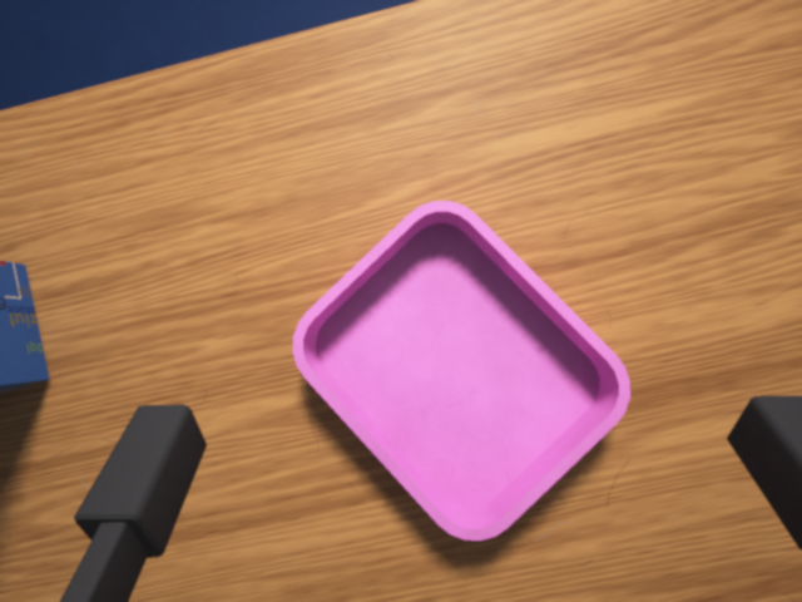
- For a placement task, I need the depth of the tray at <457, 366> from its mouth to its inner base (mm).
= 23
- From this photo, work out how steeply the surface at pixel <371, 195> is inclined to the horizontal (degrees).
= 0
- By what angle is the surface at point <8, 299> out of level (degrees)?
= 90
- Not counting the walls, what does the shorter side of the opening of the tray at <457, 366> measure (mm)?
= 96
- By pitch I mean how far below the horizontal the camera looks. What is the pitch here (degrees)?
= 85
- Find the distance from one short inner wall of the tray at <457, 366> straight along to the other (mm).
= 118
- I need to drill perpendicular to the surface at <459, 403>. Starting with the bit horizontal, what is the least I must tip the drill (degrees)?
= 90
